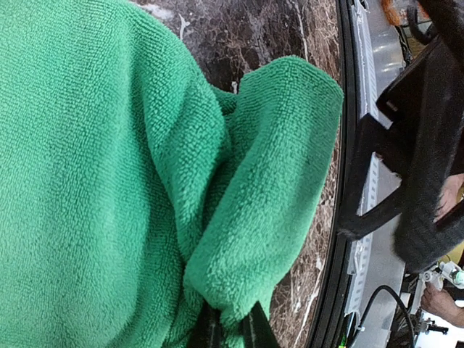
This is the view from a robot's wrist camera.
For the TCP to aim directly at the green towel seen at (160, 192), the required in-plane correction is 28 mm to the left and 42 mm up.
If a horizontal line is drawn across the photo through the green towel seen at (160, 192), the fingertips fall below it.
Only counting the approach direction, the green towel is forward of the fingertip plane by 22 mm.
